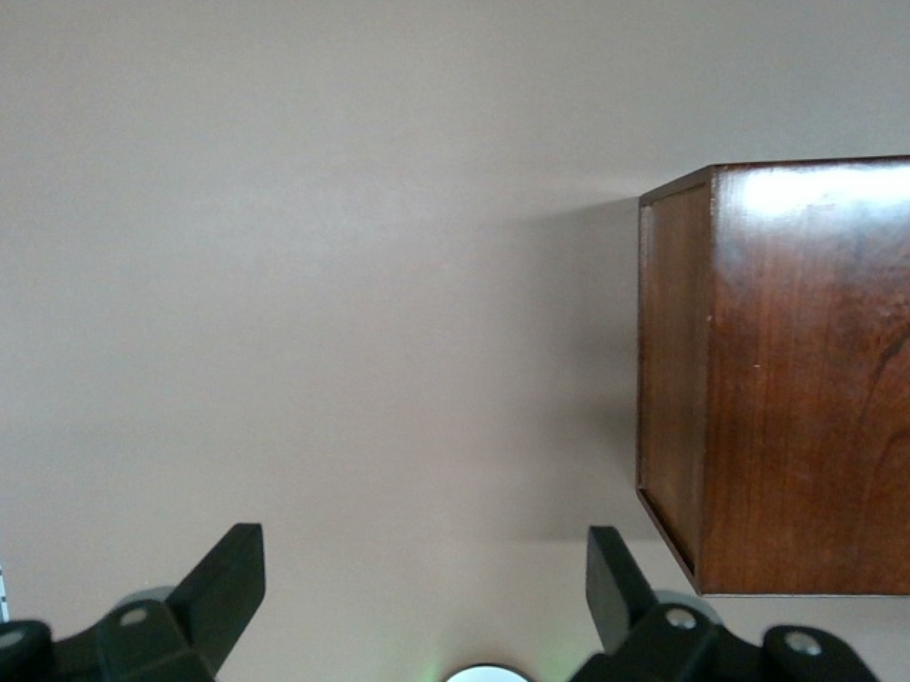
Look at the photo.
How far forward must the end effector still travel before its fingertips draw even with the wooden box at column 775, row 263?

25.3 centimetres

Which way should you move, and how far in each direction, so you point directly at the wooden box at column 775, row 263?

24.5 centimetres right and 10.3 centimetres up

